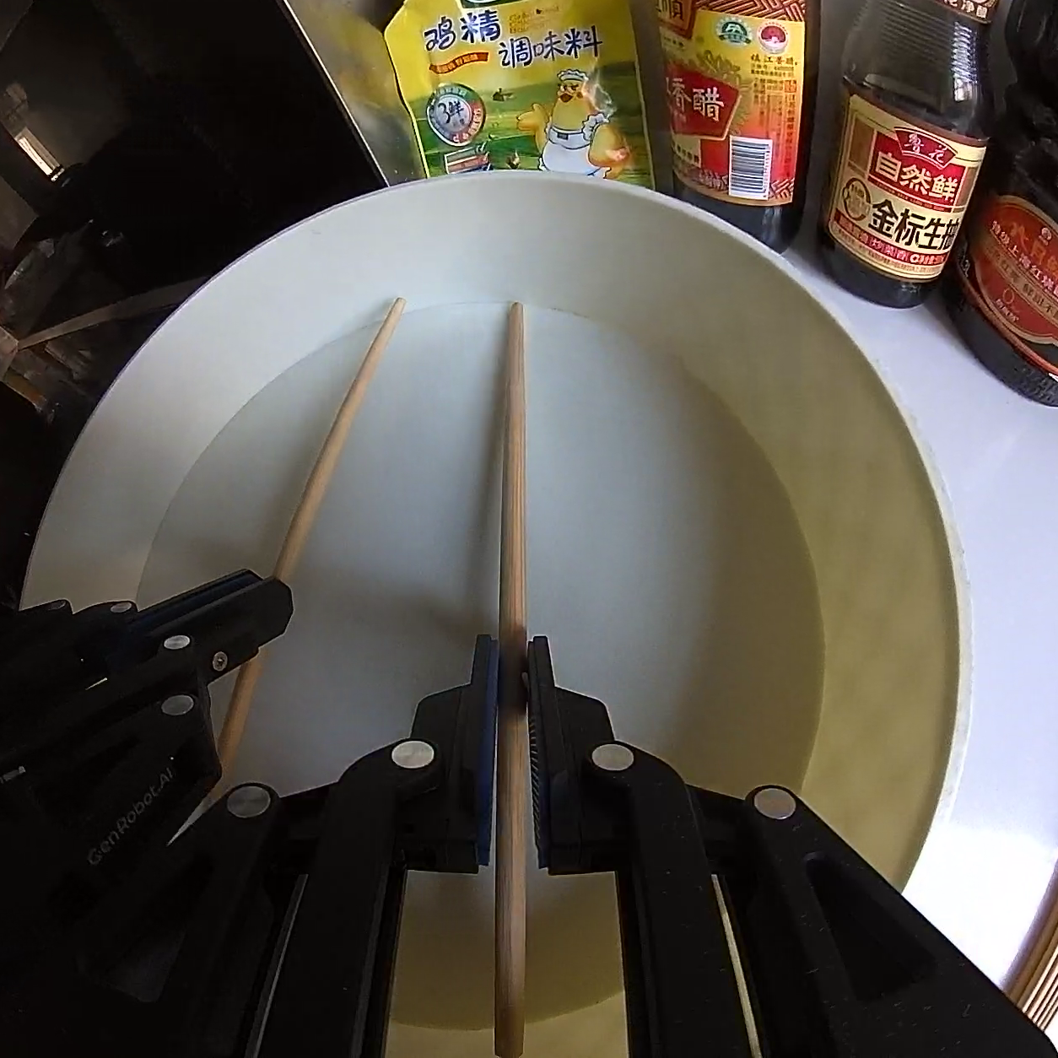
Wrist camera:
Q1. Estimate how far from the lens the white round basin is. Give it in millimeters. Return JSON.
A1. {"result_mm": 138}

